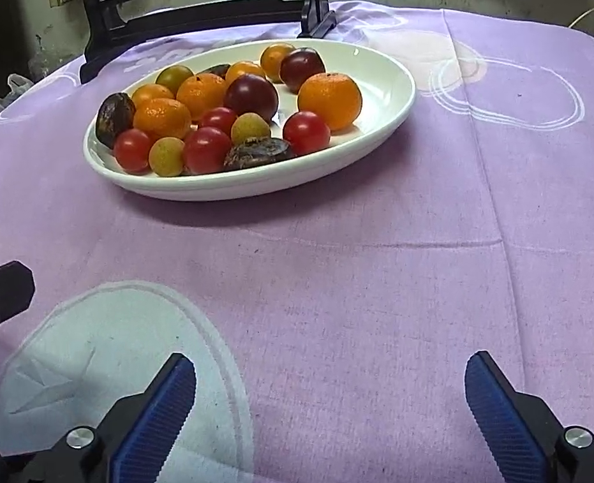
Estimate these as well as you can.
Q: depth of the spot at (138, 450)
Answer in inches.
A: 2.9 in from the camera.
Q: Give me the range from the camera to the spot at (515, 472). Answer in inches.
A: Roughly 2.7 in from the viewpoint.
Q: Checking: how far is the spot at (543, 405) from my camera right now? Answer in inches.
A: About 3.0 in.
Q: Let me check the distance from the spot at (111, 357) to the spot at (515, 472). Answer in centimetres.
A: About 17.1 cm, straight-line.
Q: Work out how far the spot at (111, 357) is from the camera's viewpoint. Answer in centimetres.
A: Maybe 16.8 cm.
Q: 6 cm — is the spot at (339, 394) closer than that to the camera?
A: no
